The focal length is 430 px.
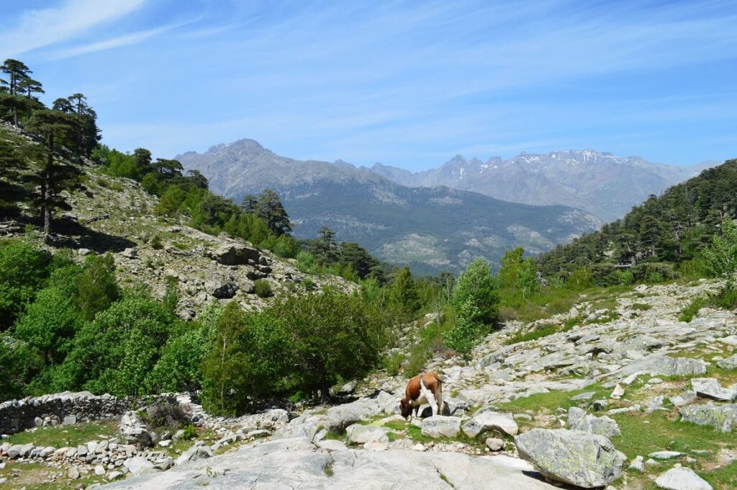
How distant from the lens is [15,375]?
28562 millimetres

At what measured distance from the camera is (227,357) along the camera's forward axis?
25.7m

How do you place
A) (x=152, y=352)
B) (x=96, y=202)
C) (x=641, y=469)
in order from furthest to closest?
(x=96, y=202)
(x=152, y=352)
(x=641, y=469)

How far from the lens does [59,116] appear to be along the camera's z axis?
6712 cm

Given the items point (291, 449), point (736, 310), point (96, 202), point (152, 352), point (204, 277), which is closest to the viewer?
point (291, 449)

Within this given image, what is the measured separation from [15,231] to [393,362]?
52.6 metres

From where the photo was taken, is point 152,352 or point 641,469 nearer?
point 641,469

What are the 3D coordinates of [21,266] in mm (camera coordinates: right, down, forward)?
(-35397, 2238, 43719)

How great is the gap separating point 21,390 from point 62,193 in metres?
56.1

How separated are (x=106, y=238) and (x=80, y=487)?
186ft

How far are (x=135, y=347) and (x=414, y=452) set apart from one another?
1012 inches

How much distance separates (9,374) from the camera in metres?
26.1

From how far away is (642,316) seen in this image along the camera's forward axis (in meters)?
34.2

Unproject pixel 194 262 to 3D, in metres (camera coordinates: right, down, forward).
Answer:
(-26.39, 2.68, 65.12)

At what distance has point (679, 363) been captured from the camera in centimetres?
1561

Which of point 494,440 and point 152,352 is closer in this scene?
point 494,440

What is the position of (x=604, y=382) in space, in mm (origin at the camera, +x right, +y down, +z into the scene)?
(8983, 5237, 16297)

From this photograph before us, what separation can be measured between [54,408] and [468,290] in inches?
1647

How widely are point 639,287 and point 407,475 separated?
56840 mm

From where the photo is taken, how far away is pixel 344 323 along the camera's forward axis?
96.1 feet

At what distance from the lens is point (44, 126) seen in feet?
201

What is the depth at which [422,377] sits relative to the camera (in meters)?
14.8
